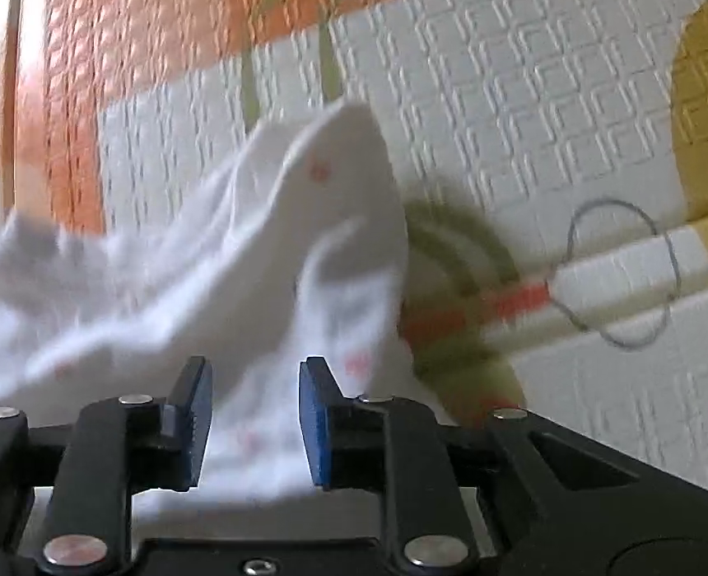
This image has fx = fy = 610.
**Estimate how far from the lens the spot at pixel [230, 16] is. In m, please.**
It's 0.260 m away.

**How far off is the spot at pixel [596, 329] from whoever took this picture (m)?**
0.201 m or so.

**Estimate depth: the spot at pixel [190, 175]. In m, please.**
Roughly 0.250 m from the viewpoint.

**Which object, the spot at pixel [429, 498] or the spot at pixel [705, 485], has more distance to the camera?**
That's the spot at pixel [705, 485].

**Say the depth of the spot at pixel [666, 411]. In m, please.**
Its depth is about 0.190 m.

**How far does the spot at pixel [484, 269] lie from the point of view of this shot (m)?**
The spot at pixel [484, 269] sits about 0.215 m away.

